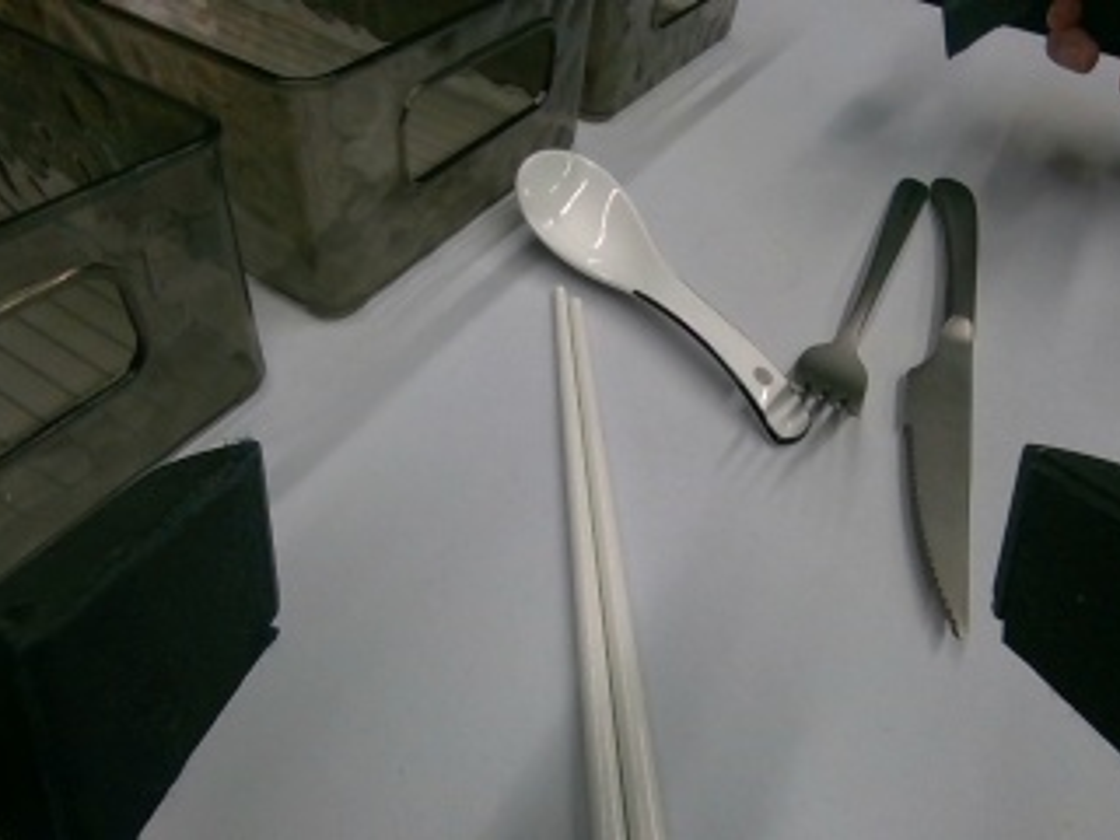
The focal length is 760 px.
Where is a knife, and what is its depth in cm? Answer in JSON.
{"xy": [939, 379], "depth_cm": 24.9}
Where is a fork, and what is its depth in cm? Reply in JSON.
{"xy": [827, 376], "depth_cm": 24.5}
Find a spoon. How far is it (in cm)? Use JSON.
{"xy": [579, 211], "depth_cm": 27.4}
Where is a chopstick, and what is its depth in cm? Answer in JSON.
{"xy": [614, 719], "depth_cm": 17.0}
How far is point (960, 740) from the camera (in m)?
0.175
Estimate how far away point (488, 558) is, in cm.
19.3
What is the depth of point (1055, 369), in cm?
26.6
